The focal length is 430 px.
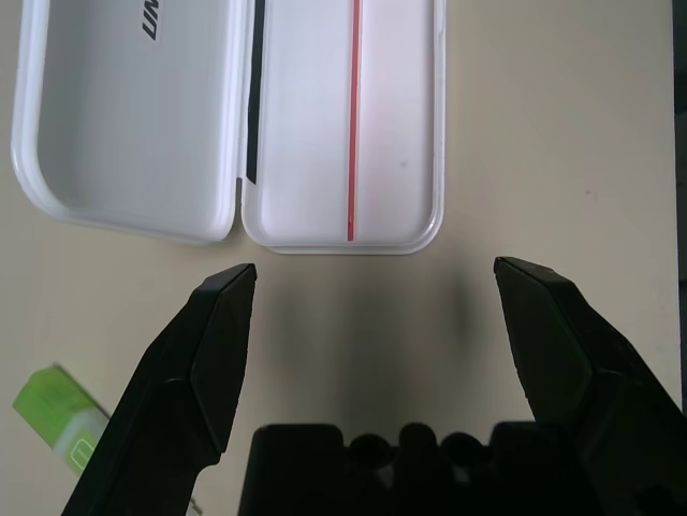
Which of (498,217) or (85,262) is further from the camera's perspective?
(85,262)

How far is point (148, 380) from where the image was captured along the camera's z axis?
7.6 centimetres

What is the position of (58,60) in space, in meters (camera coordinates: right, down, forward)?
(-0.078, -0.054, 0.114)

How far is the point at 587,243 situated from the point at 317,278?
109mm

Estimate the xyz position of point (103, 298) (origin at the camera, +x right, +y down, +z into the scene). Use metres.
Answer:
(-0.119, 0.019, 0.208)

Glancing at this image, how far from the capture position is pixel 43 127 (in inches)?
4.34

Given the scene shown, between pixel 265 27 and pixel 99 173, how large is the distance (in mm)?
119

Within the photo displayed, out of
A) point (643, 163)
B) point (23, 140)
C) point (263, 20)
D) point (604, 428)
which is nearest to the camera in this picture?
point (604, 428)

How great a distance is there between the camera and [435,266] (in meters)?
0.174

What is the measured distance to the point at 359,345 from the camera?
0.580 feet

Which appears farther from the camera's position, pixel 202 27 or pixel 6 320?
pixel 6 320

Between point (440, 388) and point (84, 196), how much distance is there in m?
0.141

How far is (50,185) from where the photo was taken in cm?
11.3

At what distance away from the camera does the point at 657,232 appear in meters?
0.156

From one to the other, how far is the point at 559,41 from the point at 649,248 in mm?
92

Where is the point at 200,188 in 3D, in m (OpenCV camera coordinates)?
(-0.058, -0.029, 0.169)

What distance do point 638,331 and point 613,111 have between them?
86 mm

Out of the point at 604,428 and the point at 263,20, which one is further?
the point at 263,20

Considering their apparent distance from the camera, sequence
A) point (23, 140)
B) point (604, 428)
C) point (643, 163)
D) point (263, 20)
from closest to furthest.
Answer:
1. point (604, 428)
2. point (23, 140)
3. point (643, 163)
4. point (263, 20)

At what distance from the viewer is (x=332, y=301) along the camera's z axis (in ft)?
0.596

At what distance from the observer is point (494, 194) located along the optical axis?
0.566 ft

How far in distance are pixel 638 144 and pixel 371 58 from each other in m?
0.114

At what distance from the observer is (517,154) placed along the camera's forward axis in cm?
17.2
